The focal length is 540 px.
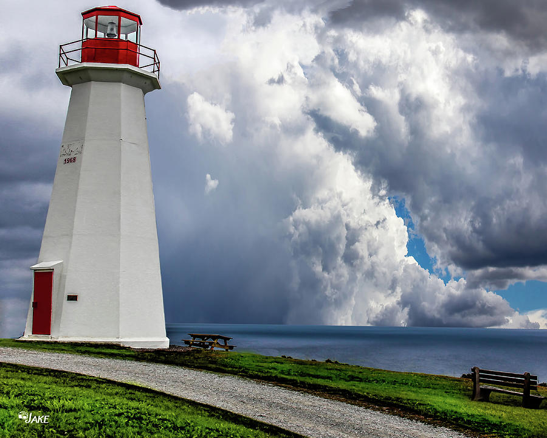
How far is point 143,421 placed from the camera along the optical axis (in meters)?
9.08

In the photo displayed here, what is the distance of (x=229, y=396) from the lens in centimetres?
1239

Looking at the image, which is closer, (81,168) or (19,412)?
(19,412)

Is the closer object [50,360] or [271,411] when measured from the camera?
[271,411]

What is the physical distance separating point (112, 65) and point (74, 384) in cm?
1425

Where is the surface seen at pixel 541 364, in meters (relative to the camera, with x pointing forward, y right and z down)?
(76.62, 37.92, 20.57)

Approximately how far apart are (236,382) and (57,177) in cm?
1234

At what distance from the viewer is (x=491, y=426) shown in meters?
11.8

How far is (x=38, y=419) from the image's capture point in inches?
330

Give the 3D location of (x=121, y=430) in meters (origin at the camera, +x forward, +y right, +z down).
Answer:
(8.49, -2.37, 3.31)

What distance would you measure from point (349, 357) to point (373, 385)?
52.0 metres

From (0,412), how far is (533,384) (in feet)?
43.5

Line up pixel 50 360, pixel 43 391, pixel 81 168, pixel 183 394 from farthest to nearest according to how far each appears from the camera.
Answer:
pixel 81 168 → pixel 50 360 → pixel 183 394 → pixel 43 391

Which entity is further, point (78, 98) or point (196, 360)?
point (78, 98)

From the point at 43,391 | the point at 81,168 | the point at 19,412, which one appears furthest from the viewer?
the point at 81,168

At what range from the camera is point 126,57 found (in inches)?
882

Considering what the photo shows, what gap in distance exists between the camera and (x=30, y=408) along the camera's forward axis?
8.84m

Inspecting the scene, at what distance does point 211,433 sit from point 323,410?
141 inches

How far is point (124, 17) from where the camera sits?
2253cm

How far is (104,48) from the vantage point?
2222cm

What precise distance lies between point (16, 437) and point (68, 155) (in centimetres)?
1597

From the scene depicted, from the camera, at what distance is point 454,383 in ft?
61.5

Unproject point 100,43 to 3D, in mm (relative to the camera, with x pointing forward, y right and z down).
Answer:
(22312, -7115, -7215)
